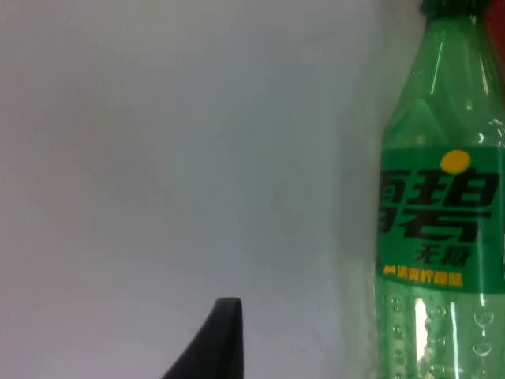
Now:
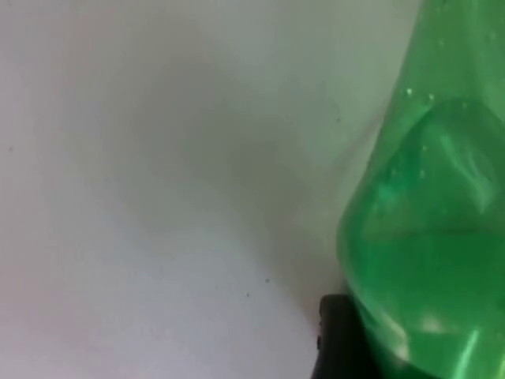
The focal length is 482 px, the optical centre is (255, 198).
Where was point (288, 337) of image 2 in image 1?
[357, 208]
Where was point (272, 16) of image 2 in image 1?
[369, 69]
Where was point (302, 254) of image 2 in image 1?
[369, 169]
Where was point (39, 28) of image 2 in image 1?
[282, 61]
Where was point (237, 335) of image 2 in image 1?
[334, 202]
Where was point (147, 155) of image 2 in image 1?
[312, 114]
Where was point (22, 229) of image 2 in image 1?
[256, 137]
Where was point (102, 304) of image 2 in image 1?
[280, 176]
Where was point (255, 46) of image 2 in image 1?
[361, 79]
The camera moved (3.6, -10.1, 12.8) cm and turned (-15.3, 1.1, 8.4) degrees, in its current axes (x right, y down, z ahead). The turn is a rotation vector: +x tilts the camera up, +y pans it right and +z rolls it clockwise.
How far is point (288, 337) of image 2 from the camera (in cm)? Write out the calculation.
In image 1: (357, 208)
Lens distortion: small
Without the rotation = (357, 208) rotated by (15.3, -1.1, -8.4) degrees = (341, 62)
Disparity in y = 62 − 337 = -275 px
Pixels from centre = 62 − 198 = -136 px
Depth = (focal length × move down − pixels from centre × move ahead) / disparity = (482 × (-10.1) − (-136) × 12.8) / (-275) = (-4868.2 − (-1740.8)) / (-275) = -3127.4 / (-275) = 11.4 cm
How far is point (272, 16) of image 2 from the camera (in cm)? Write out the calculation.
In image 1: (369, 69)
Lens distortion: small
Without the rotation = (369, 69) rotated by (15.3, -1.1, -8.4) degrees = (340, -100)
Disparity in y = -100 − 16 = -116 px
Pixels from centre = -100 − 198 = -298 px
Depth = (focal length × move down − pixels from centre × move ahead) / disparity = (482 × (-10.1) − (-298) × 12.8) / (-116) = (-4868.2 − (-3814.4)) / (-116) = -1053.8 / (-116) = 9.1 cm
